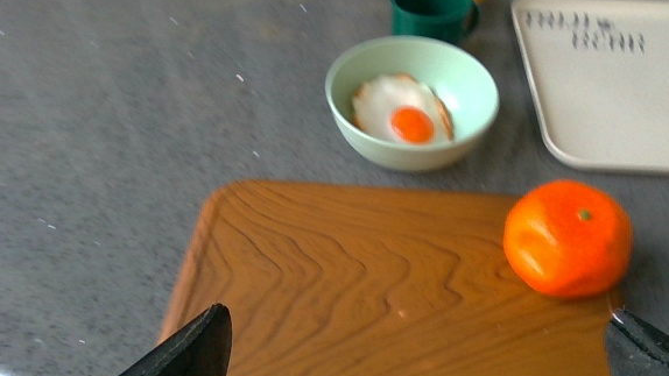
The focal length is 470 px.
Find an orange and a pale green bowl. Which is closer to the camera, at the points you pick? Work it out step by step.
Orange: pixel (568, 233), depth ≈ 26.6 cm
Pale green bowl: pixel (459, 79), depth ≈ 39.5 cm
Comparison: 26.6 < 39.5
Answer: orange
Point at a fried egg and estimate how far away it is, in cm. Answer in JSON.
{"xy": [398, 108], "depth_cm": 38.3}
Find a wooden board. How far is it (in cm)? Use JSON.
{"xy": [400, 367], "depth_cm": 27.2}
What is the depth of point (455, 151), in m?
0.334
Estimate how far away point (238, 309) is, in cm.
28.9
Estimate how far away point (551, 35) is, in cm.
50.1
